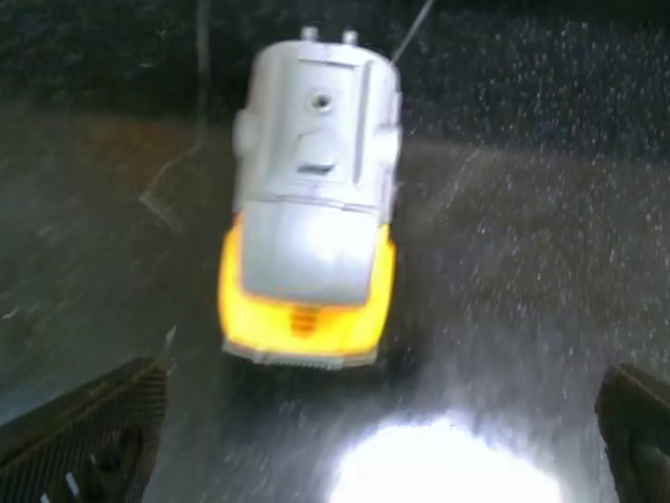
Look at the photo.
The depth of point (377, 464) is eighteen centimetres.
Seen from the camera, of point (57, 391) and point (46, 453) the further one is point (57, 391).
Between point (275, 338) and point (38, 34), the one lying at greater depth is point (38, 34).
